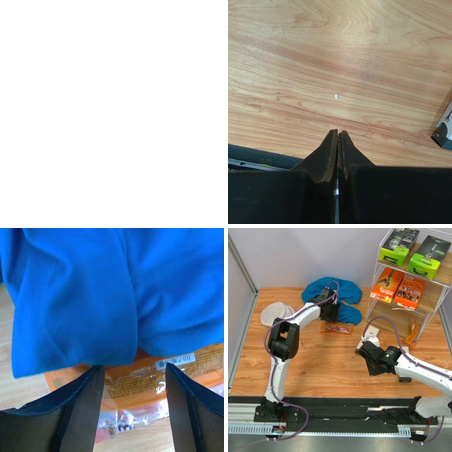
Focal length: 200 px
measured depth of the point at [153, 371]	15.4 centimetres
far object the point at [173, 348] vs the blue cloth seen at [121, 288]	the point at [173, 348]
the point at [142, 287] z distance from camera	11.3 centimetres
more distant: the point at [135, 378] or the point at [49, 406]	the point at [135, 378]
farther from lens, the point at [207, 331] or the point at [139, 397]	the point at [139, 397]
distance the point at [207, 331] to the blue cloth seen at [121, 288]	6.1 centimetres
